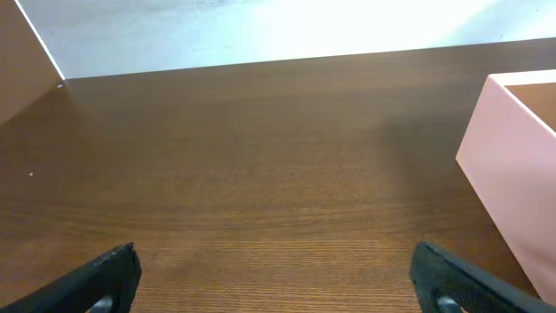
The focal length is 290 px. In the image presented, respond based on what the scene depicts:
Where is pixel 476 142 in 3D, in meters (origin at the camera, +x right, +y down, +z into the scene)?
(0.194, -0.013, 0.280)

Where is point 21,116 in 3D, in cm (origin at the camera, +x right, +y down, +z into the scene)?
(-48.0, -7.4, 53.3)

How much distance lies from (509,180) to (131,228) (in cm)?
35.6

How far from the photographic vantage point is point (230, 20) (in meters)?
0.554

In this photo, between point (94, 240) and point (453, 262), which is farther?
point (94, 240)

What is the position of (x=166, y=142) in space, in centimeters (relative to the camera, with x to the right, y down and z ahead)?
(-16.2, -2.0, 41.7)

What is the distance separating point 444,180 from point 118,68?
0.661 metres

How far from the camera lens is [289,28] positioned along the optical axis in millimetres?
559

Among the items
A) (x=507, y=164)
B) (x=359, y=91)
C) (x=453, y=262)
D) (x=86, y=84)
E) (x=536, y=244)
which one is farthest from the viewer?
(x=86, y=84)

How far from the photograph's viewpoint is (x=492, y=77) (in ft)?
0.826

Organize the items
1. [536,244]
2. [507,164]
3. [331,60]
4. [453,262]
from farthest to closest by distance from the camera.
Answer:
[331,60] > [507,164] > [536,244] > [453,262]

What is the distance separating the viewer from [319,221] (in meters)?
0.284

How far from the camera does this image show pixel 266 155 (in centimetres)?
37.1

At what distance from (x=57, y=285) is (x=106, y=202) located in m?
0.311

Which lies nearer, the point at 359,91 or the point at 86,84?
the point at 359,91

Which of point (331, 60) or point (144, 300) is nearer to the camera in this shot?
point (144, 300)

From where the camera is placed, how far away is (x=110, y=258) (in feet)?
0.266

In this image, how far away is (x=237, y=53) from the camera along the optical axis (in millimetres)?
597

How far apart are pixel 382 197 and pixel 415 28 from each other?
40.6cm

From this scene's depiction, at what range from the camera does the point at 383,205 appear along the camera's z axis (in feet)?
0.950

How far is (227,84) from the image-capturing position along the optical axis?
54.2 centimetres

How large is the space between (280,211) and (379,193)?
0.106 meters

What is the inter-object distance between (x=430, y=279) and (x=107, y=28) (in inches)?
27.45
